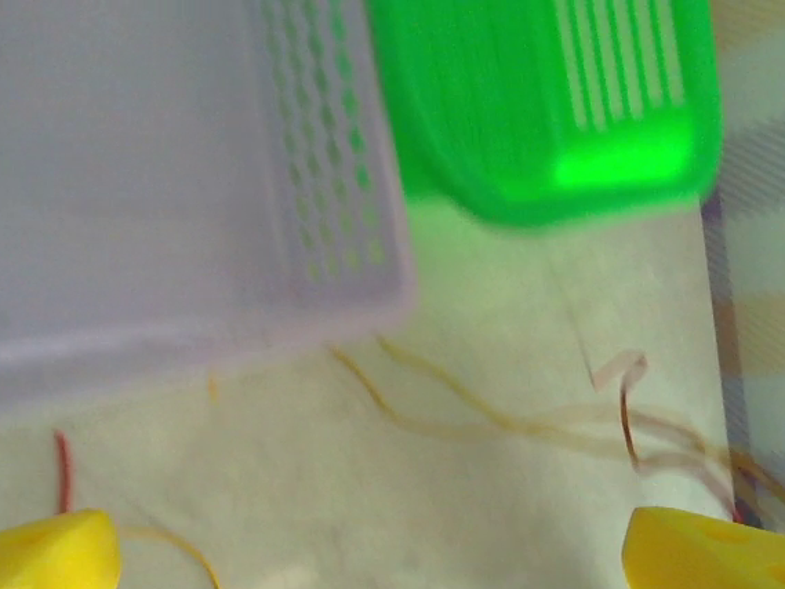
(1) If I flick the green basket at (544, 113) sideways toward whichever left-or-right border of the image is closest, does it go left or right?
Solution: Right
(2) To centre the green basket at (544, 113) in the photo, should the camera be panned right or left?
Solution: Right
(3) If the right half of the photo were blacked out, could you still see the part of the white basket at (167, 192)?
Solution: Yes
